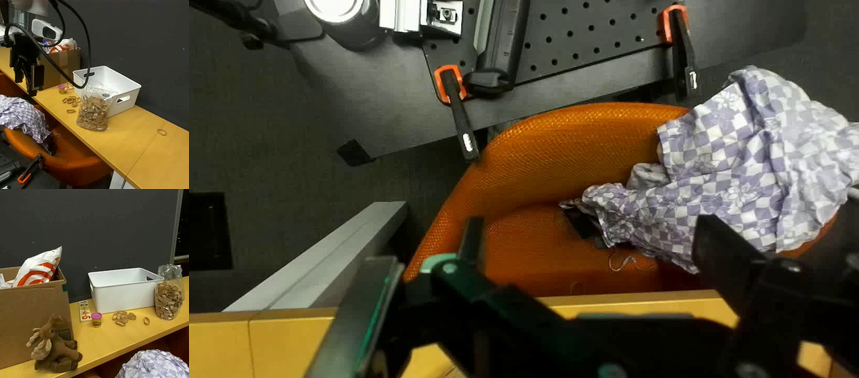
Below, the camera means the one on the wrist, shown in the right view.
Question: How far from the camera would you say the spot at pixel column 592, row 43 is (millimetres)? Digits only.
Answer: 454

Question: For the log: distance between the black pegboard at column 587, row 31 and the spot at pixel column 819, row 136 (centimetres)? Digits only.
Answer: 27.2

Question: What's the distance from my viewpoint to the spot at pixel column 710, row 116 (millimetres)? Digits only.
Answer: 414

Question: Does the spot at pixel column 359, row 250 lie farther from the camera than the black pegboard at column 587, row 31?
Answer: yes

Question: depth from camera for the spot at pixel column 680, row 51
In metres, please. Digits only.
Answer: 0.441

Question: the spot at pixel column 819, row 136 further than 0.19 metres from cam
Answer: yes

